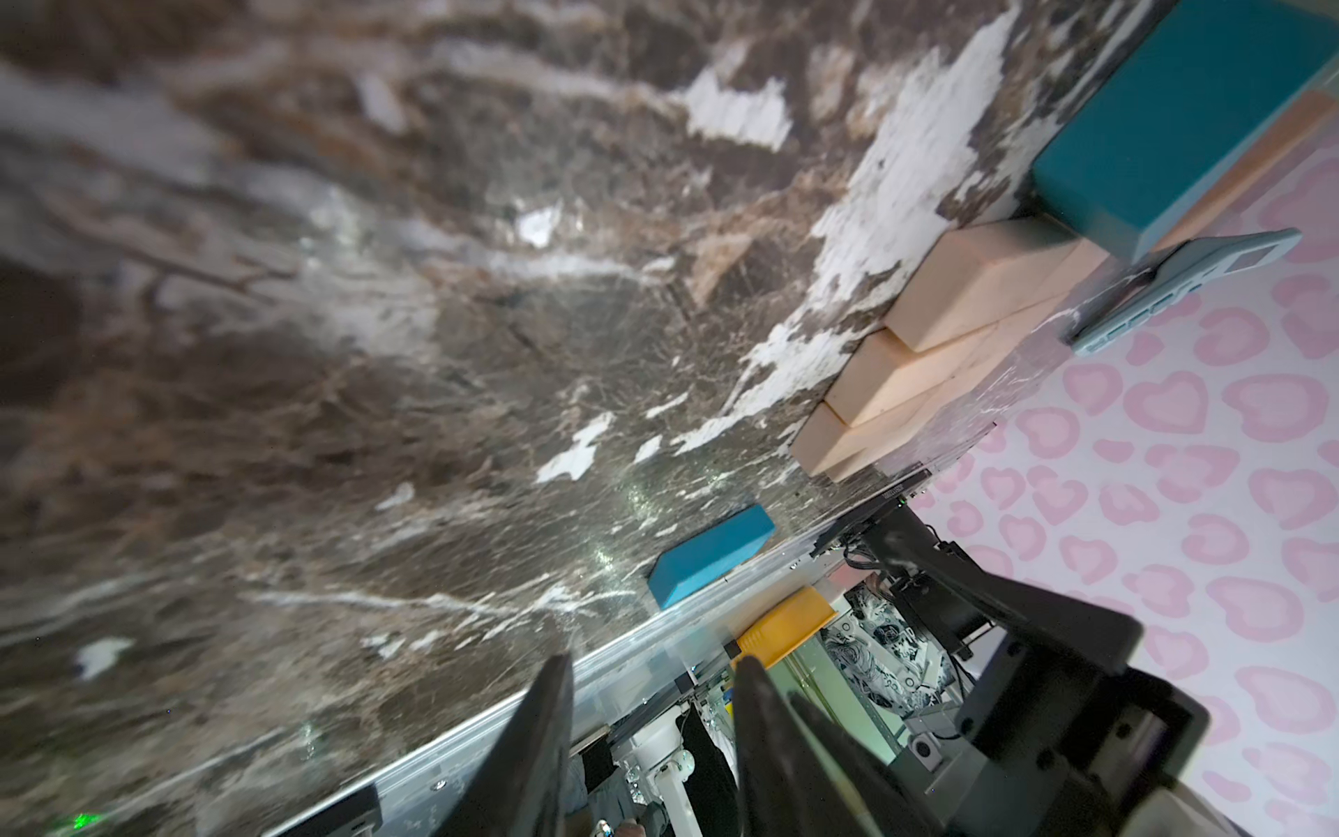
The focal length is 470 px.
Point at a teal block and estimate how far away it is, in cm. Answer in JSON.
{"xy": [732, 542], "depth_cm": 21.9}
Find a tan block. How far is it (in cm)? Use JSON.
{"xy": [983, 274], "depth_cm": 12.2}
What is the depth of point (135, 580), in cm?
6.5
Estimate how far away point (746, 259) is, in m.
0.087
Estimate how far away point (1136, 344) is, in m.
0.569
